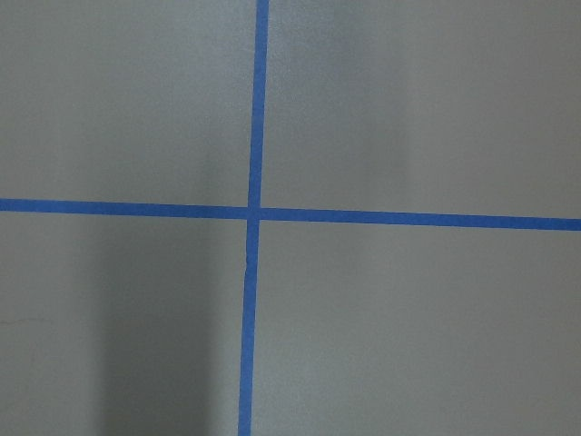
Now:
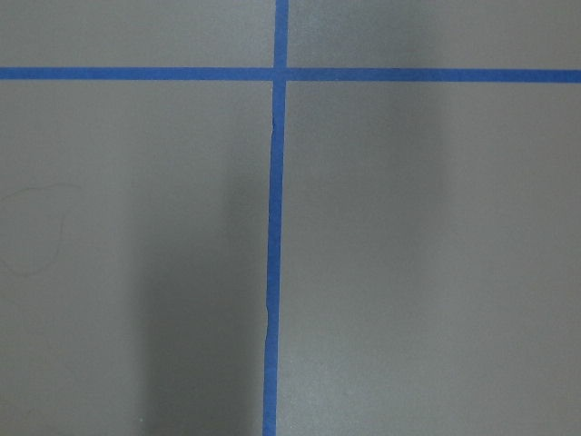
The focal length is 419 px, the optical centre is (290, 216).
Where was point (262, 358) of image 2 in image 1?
out of view
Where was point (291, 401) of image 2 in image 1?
out of view
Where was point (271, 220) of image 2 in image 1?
[244, 353]
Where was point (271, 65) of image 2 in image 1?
[246, 205]
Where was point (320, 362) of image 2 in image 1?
out of view
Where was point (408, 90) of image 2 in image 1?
[373, 231]
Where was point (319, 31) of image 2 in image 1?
[291, 174]
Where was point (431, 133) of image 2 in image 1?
[393, 271]
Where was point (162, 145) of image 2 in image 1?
[138, 280]
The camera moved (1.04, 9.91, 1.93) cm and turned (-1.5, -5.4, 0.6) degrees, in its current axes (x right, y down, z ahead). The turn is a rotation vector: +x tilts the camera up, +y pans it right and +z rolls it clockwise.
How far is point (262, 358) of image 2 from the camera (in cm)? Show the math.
In image 1: out of view, so can't triangulate
Depth ≈ 32.4 cm
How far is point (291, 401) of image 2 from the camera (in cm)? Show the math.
In image 1: out of view, so can't triangulate
Depth ≈ 32.3 cm
